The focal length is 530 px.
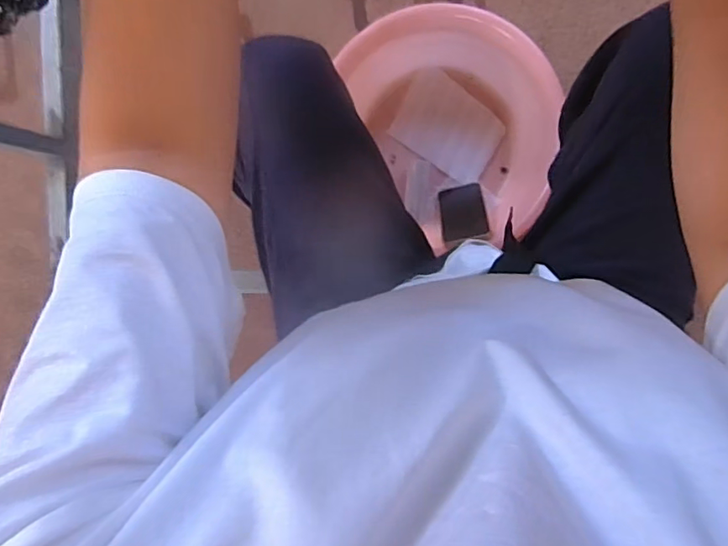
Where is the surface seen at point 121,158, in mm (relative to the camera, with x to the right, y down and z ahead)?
(-116, -55, 264)

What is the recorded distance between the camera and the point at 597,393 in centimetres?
22.0

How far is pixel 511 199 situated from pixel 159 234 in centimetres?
69.7

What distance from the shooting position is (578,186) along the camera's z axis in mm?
469

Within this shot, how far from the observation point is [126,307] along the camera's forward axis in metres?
0.22

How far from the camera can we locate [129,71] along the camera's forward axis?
0.851 ft

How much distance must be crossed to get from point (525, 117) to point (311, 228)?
1.522 feet

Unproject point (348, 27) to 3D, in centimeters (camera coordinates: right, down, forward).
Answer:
(-2.6, -41.3, 90.1)

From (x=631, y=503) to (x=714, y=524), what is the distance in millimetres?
26

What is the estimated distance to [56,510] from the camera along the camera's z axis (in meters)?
0.17

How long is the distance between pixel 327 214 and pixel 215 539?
0.37 metres

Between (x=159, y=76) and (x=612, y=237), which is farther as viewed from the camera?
(x=612, y=237)

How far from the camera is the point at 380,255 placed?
54.8 centimetres

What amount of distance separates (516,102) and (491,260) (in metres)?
0.45

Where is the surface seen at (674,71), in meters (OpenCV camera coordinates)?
(0.159, -0.103, 0.264)

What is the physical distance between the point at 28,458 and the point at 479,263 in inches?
14.04

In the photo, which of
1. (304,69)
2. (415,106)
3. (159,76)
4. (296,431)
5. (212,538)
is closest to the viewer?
(212,538)

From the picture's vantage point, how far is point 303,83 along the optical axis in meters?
0.48

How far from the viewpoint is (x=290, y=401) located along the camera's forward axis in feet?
0.72

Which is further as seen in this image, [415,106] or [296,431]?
[415,106]

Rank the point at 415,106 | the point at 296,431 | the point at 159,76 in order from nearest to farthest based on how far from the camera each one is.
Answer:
1. the point at 296,431
2. the point at 159,76
3. the point at 415,106

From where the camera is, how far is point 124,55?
0.845 feet
